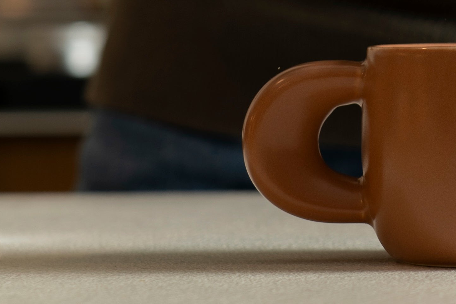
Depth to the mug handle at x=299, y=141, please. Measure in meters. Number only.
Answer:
0.557
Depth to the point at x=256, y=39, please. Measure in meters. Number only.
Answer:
0.753
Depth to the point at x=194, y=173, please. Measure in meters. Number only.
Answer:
0.770
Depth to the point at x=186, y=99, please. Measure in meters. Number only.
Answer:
0.757
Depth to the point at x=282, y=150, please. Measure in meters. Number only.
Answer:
0.555
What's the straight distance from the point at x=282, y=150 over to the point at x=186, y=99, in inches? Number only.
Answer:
8.3
